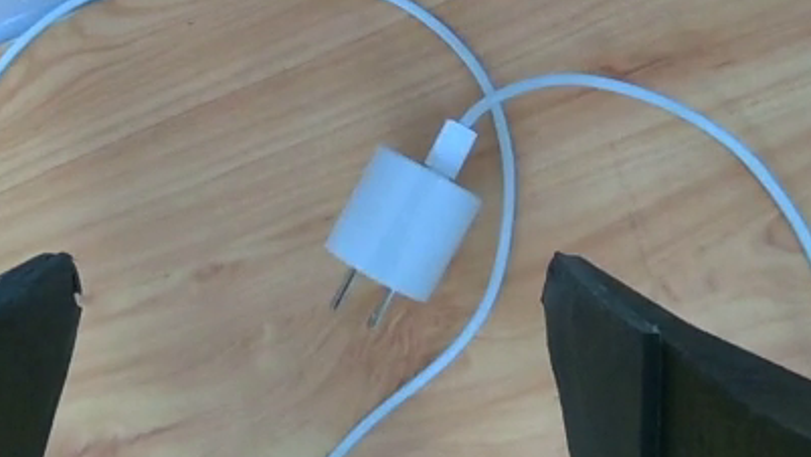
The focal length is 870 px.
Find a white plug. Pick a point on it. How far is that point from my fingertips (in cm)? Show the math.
Where the fingertips would meet: at (307, 281), depth ≈ 14.9 cm
White plug: at (405, 217), depth ≈ 24.1 cm
Ahead = object depth - fingertip depth = 24.1 - 14.9 = 9.2 cm
Right of the fingertips ≈ 2.3 cm
Down from the fingertips ≈ -0.6 cm
Distance = √(ahead² + right² + down²) = √(9.2² + 2.3² + (-0.6)²) = 9.5 cm
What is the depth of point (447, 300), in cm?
27.3
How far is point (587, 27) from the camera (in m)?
0.271
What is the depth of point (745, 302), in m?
0.256
